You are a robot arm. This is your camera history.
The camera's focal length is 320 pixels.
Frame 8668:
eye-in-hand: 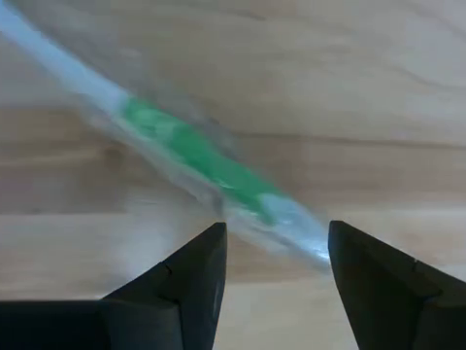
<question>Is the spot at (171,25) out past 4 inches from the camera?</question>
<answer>No</answer>
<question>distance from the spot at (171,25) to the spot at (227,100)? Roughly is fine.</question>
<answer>As the crow flies, the spot at (171,25) to the spot at (227,100) is 1 inch.</answer>
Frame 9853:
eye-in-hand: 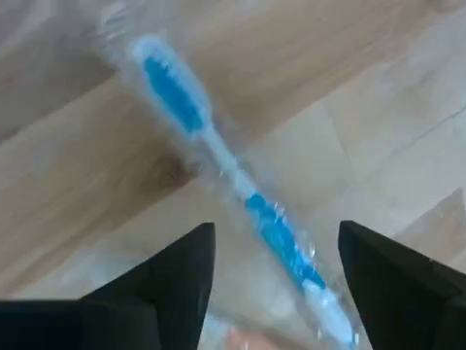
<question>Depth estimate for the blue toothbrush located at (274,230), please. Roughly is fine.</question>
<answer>The range from the camera to the blue toothbrush located at (274,230) is 5 inches.</answer>
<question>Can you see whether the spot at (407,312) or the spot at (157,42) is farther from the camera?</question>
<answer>Of the spot at (407,312) and the spot at (157,42), the more remote from the camera is the spot at (157,42).</answer>
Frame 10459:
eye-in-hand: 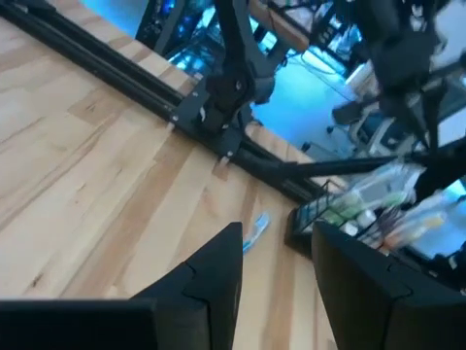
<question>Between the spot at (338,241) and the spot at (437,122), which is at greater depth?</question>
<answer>Ranking the spot at (338,241) and the spot at (437,122) by depth, the farther comes out as the spot at (437,122).</answer>
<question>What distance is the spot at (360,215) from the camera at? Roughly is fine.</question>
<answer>Seen from the camera, the spot at (360,215) lies at a depth of 19 inches.</answer>
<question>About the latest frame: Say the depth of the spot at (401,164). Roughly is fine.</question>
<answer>The camera's distance to the spot at (401,164) comes out to 19 inches.</answer>
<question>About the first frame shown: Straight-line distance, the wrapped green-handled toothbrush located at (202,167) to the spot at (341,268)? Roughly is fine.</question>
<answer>The direct distance between the wrapped green-handled toothbrush located at (202,167) and the spot at (341,268) works out to 2 inches.</answer>
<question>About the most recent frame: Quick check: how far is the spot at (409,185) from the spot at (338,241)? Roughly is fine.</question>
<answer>Taking depth into account, the spot at (409,185) and the spot at (338,241) are 17 inches apart.</answer>
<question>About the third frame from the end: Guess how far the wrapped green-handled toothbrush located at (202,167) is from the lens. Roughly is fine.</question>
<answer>The camera is separated from the wrapped green-handled toothbrush located at (202,167) by 4 inches.</answer>
